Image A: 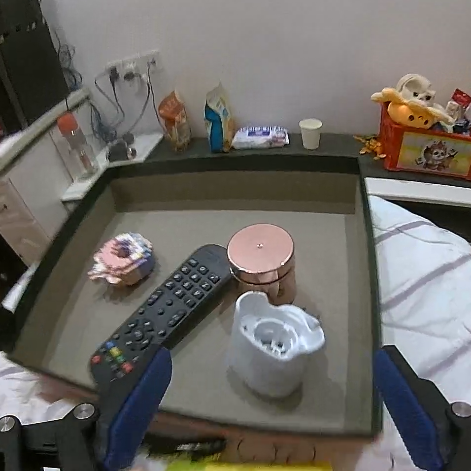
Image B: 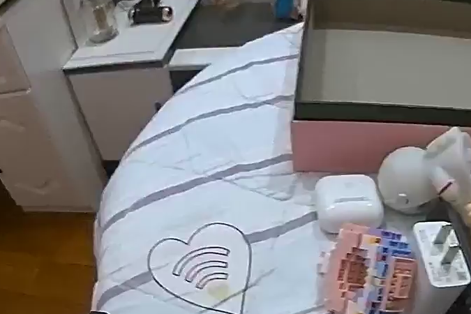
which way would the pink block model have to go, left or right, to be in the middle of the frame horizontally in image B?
left
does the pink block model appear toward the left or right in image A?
left
